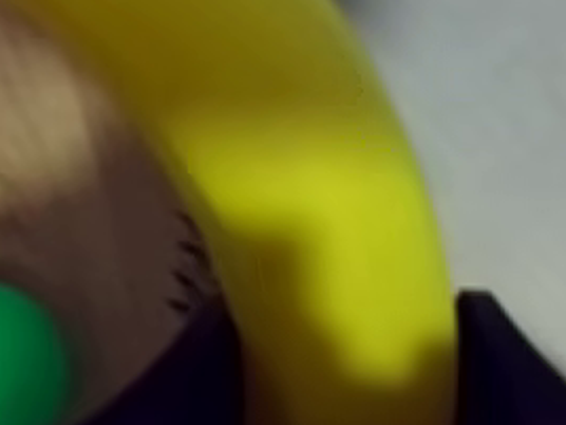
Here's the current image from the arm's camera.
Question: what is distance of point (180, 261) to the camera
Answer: 33.0cm

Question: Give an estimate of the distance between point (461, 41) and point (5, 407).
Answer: 25.0cm

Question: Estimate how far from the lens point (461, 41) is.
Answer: 36.6cm

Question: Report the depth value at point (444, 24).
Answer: 36.4cm

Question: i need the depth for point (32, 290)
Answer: 32.5cm

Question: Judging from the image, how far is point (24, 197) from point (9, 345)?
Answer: 7.4cm

